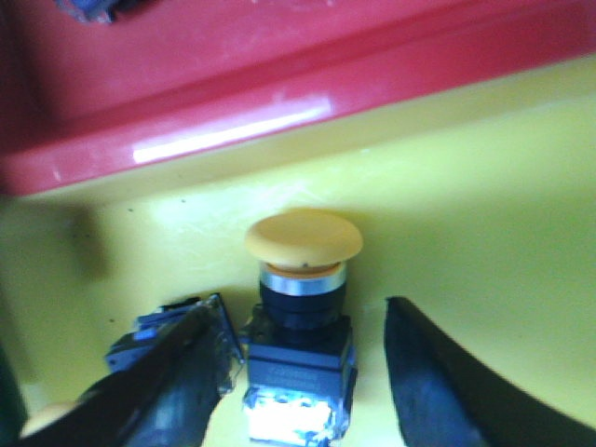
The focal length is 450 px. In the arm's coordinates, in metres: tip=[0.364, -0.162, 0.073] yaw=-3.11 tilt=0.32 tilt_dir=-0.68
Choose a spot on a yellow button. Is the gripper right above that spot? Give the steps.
Yellow button: pixel (303, 239)
Where the gripper would land: (326, 296)
Error right in the picture ≈ -0.007 m
Error up in the picture ≈ 0.018 m
Picture right, in the arm's axes = (cos(yaw), sin(yaw)) = (cos(-3.11), sin(-3.11)) = (-1.000, -0.032)
Picture up, in the arm's axes = (-sin(yaw), cos(yaw)) = (0.032, -1.000)
Move = error right · picture right + error up · picture up = -0.007 · (-1.000, -0.032) + 0.018 · (0.032, -1.000) = (0.008, -0.018) m
Goal = tip + move = (0.364, -0.162) + (0.008, -0.018) = (0.372, -0.180) m
Distance to move = √(0.008² + (-0.018)²) = 0.01970 m
Lined up (within 0.02 m)? 0.01970 < 0.02, so yes
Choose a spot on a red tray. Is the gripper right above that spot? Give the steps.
Red tray: pixel (187, 76)
Where the gripper would land: (326, 296)
Error right in the picture ≈ -0.053 m
Error up in the picture ≈ 0.074 m
Picture right, in the arm's axes = (cos(yaw), sin(yaw)) = (cos(-3.11), sin(-3.11)) = (-1.000, -0.032)
Picture up, in the arm's axes = (-sin(yaw), cos(yaw)) = (0.032, -1.000)
Move = error right · picture right + error up · picture up = -0.053 · (-1.000, -0.032) + 0.074 · (0.032, -1.000) = (0.055, -0.072) m
Goal = tip + move = (0.364, -0.162) + (0.055, -0.072) = (0.419, -0.234) m
Distance to move = √(0.055² + (-0.072)²) = 0.091 m
Lined up (within 0.02 m)? 0.091 ≥ 0.02, so no
